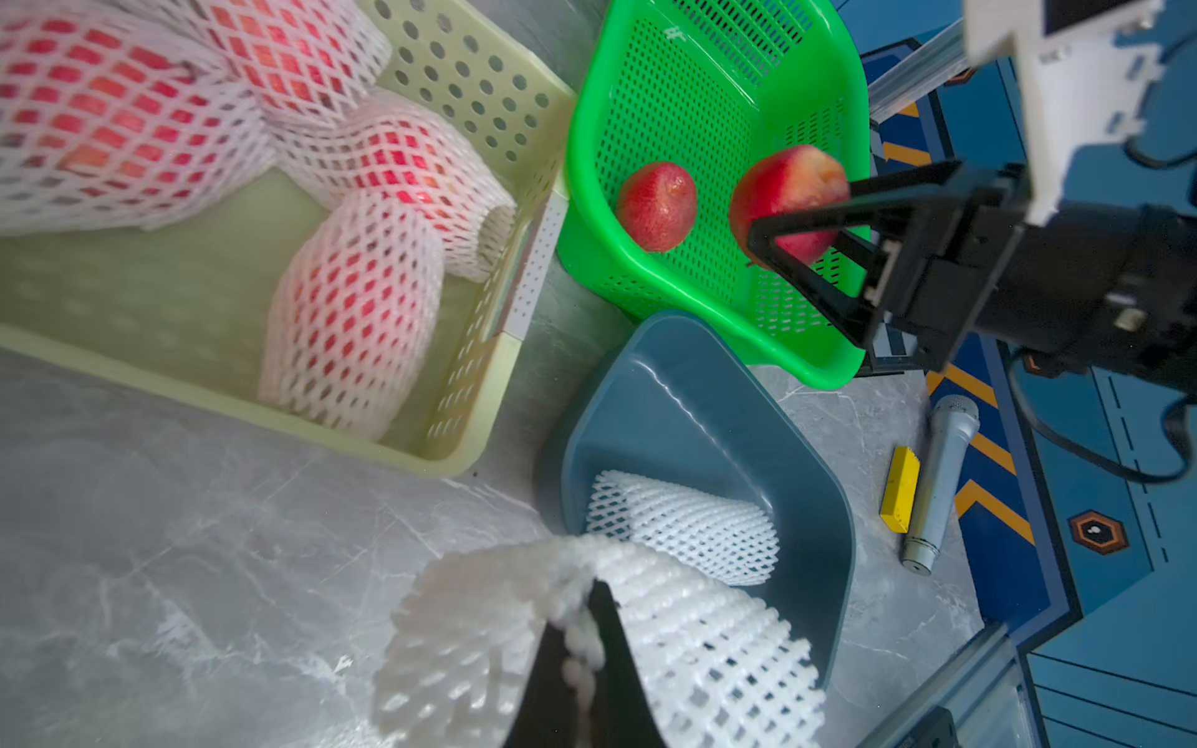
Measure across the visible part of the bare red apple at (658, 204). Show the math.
Real span: about 5.8 cm
Endpoints: (634, 173), (685, 238)
Span in pixels = sqrt((685 - 634)^2 + (238 - 173)^2) = 83 px
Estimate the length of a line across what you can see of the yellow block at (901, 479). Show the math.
Real span: about 9.3 cm
Endpoints: (892, 530), (908, 448)
Span in pixels = sqrt((908 - 892)^2 + (530 - 448)^2) = 84 px
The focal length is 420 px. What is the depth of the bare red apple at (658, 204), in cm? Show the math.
Depth = focal length * real span / span in pixels = 420 * 5.8 / 83 = 29.3 cm
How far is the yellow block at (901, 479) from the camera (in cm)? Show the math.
Depth = focal length * real span / span in pixels = 420 * 9.3 / 84 = 46.5 cm
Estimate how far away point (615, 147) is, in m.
0.35
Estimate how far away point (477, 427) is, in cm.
17.4
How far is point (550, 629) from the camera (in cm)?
7.8
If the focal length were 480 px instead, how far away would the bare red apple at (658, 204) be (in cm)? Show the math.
Depth = focal length * real span / span in pixels = 480 * 5.8 / 83 = 33.5 cm
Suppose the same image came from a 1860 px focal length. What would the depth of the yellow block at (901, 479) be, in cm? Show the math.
Depth = focal length * real span / span in pixels = 1860 * 9.3 / 84 = 205.9 cm
